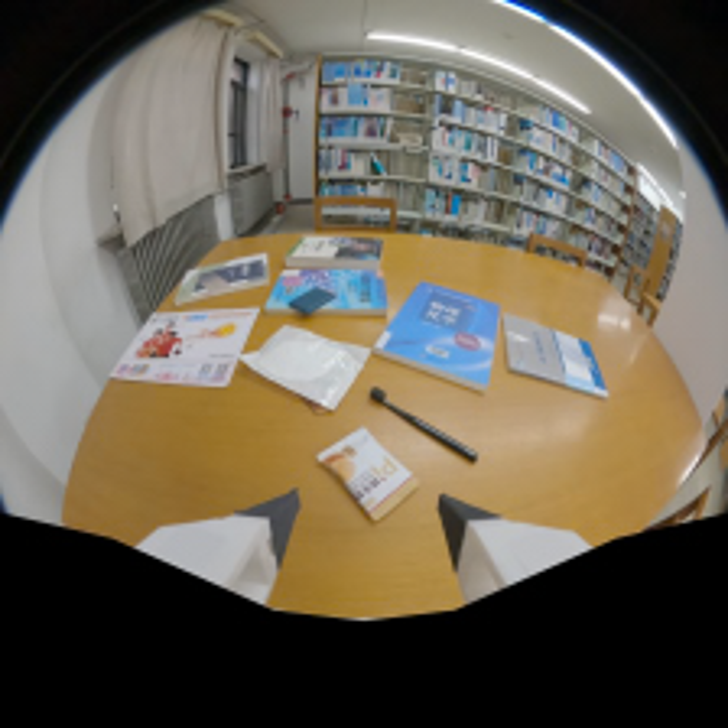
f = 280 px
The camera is 33.2 cm above the work surface.
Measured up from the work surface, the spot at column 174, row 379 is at 0.0 cm.
